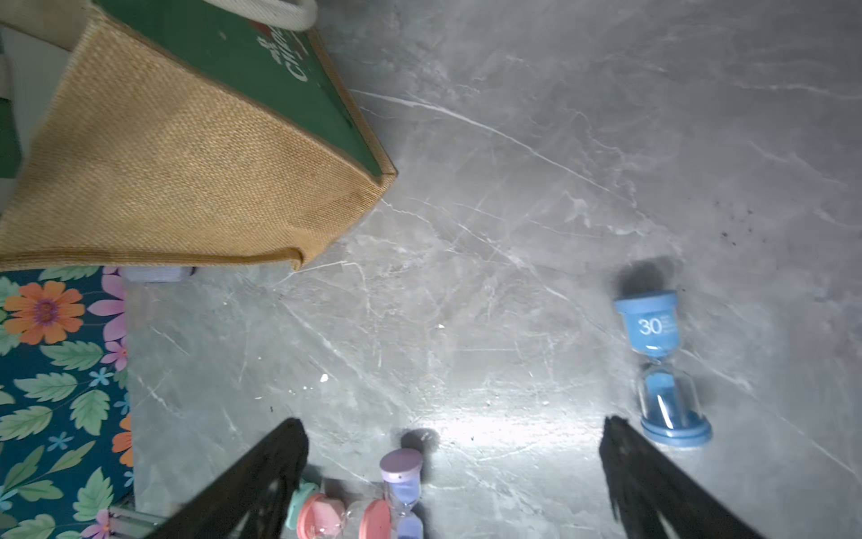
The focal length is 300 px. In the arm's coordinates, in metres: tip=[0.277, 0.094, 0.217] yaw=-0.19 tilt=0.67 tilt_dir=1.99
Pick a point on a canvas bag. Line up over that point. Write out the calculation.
Canvas bag: at (208, 154)
Spot straight below the gripper: (535, 335)
Offset right in the image ≈ -0.200 m
Offset up in the image ≈ 0.129 m
Image right, in the arm's axes = (cos(yaw), sin(yaw)) = (cos(-0.19), sin(-0.19)) = (0.982, -0.189)
Image up, in the arm's axes = (-sin(yaw), cos(yaw)) = (0.189, 0.982)
Move = offset right × image right + offset up × image up = -0.200 × (0.982, -0.189) + 0.129 × (0.189, 0.982) = (-0.172, 0.164) m
New position = tip + move = (0.277, 0.094) + (-0.172, 0.164) = (0.105, 0.258) m
Distance to move = √((-0.172)² + 0.164²) = 0.238 m
Lined up before the move (within 0.02 m)? 0.238 ≥ 0.02, so no
